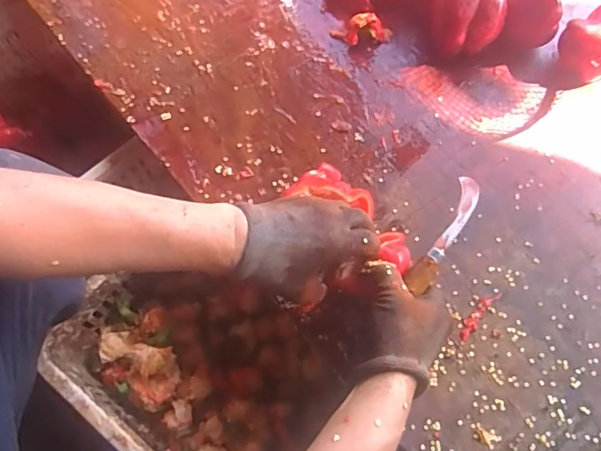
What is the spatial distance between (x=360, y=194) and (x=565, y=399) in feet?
0.922

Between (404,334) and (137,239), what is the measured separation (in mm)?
226

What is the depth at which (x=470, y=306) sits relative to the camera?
0.506 m

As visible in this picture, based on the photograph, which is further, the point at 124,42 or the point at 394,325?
the point at 124,42

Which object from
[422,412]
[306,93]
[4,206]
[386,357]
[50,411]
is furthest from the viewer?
[50,411]

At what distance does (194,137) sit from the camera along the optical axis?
604 millimetres

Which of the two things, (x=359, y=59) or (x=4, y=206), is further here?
(x=359, y=59)

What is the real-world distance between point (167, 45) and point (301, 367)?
0.460 m

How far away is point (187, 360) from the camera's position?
68.8cm

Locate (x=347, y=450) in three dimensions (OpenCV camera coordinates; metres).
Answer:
(0.034, 0.161, 0.356)

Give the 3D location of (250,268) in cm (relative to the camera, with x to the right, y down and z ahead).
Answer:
(-4.1, 3.6, 41.2)

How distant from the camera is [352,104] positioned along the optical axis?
61.2 centimetres

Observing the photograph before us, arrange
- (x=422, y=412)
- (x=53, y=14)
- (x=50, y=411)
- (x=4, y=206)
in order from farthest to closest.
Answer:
(x=50, y=411) → (x=53, y=14) → (x=422, y=412) → (x=4, y=206)

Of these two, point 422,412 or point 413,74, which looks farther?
point 413,74

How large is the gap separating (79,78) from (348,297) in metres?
0.682

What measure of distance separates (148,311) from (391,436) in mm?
395

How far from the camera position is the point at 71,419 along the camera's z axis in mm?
789

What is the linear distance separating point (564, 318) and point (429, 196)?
188 millimetres

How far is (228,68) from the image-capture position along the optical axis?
0.639 meters

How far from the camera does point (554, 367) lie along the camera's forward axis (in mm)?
477

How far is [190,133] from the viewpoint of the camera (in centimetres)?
60.6

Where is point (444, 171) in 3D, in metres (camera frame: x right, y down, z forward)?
(0.170, -0.064, 0.572)

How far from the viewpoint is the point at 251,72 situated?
635mm
